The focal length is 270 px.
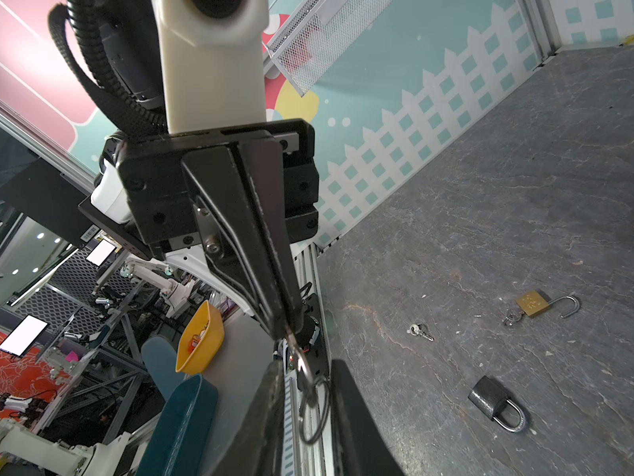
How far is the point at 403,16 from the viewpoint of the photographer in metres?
0.58

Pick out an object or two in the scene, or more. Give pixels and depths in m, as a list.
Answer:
- brass padlock (534,304): 0.328 m

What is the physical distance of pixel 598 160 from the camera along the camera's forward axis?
1.263 ft

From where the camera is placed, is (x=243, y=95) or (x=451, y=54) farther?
(x=451, y=54)

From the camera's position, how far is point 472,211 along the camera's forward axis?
0.48 metres

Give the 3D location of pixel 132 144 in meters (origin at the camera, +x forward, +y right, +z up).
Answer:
(0.120, -0.086, 0.041)

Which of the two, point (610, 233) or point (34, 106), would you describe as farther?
point (34, 106)

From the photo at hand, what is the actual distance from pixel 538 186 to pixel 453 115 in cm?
35.0

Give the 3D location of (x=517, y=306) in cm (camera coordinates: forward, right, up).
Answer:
(34.8, 25.1, -7.9)

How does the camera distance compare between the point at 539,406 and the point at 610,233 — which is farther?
the point at 610,233

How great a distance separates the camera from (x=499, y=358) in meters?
0.33

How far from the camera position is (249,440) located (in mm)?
63

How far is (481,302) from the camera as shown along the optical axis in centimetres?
38.1

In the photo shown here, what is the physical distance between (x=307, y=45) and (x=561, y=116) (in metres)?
0.46

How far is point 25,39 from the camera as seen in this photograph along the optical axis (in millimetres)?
522

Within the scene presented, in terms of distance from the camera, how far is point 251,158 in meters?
0.12

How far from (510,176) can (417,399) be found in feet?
1.24

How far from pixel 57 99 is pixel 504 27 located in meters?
1.04
